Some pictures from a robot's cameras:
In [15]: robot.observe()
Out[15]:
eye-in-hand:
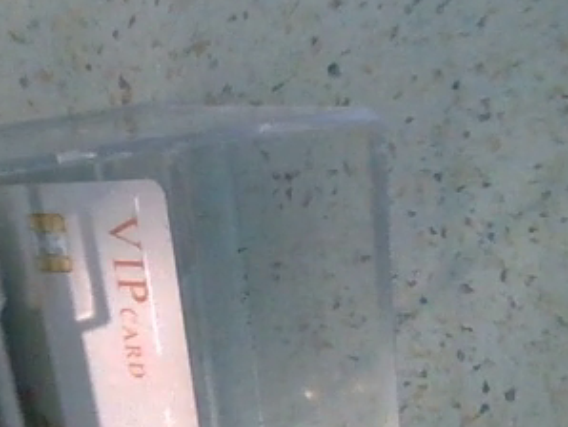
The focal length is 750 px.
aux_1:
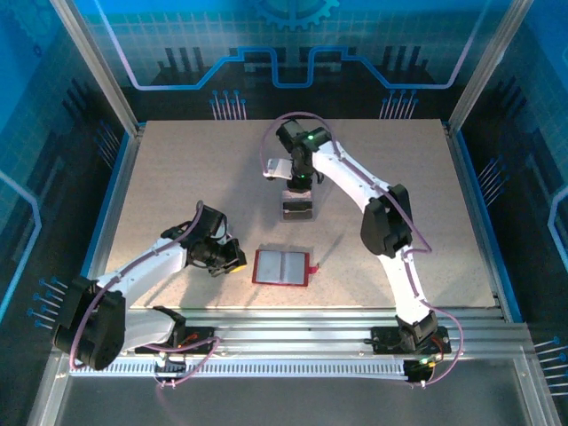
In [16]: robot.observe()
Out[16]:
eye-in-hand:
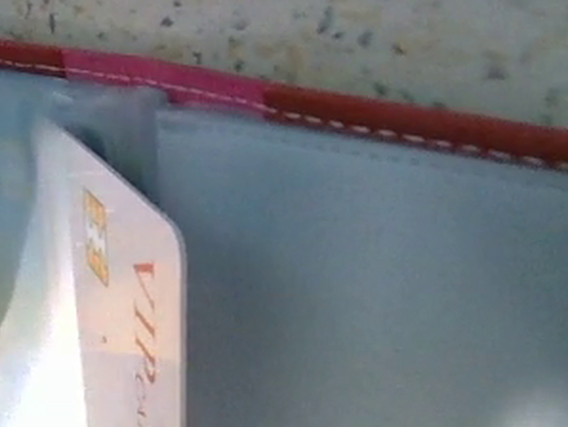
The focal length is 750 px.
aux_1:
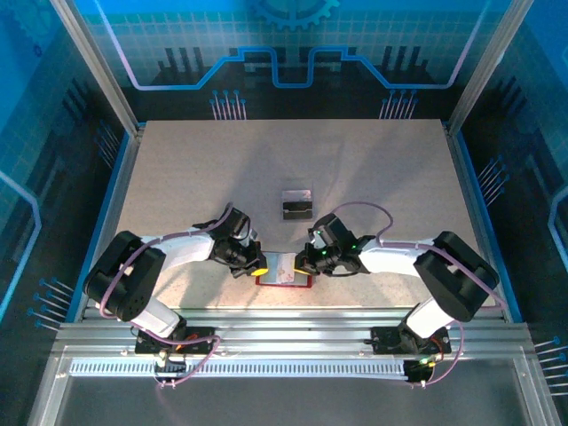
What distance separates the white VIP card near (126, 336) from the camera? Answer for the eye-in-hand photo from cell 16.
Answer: Approx. 4 inches
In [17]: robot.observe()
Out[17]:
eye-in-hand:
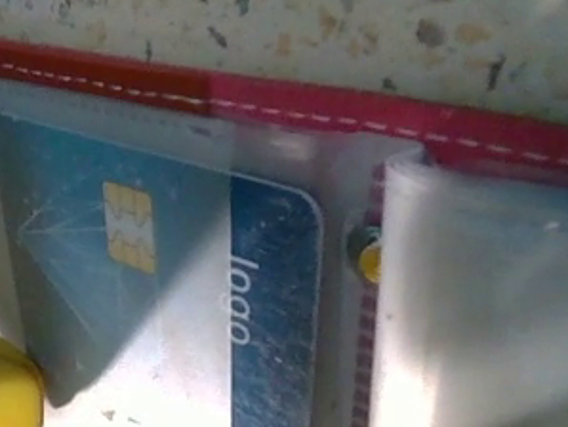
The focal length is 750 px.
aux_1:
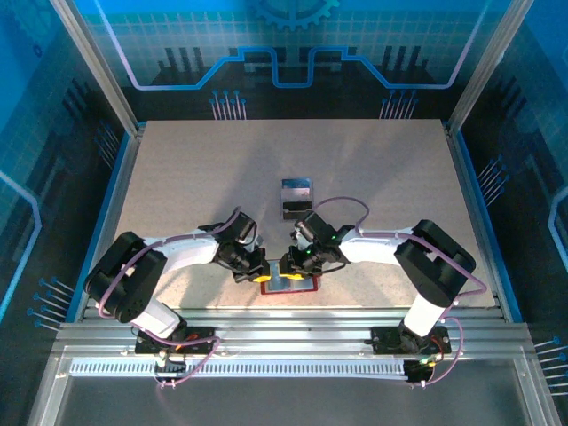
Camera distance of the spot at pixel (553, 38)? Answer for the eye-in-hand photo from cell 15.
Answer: Approx. 8 inches
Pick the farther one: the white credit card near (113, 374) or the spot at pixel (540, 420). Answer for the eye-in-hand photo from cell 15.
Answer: The spot at pixel (540, 420)
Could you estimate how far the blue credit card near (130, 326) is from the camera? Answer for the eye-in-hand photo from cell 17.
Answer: Approx. 4 inches
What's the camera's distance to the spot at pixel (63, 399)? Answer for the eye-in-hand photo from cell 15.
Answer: Approx. 6 inches
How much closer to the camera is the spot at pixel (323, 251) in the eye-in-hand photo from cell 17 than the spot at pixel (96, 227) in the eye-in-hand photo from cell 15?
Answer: 2 inches
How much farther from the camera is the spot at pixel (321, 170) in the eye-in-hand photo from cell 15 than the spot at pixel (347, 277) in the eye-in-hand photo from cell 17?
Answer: 5 inches
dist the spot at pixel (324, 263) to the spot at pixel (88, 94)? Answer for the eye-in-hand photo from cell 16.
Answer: Approx. 2 inches
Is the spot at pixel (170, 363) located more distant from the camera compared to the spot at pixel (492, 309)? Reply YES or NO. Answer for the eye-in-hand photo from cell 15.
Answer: NO
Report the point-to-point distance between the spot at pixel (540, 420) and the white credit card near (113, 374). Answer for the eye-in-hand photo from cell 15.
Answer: Approx. 6 inches
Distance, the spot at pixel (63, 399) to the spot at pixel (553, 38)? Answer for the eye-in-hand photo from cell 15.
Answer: Approx. 6 inches
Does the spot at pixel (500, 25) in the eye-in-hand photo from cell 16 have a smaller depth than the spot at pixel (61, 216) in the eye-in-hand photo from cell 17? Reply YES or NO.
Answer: YES
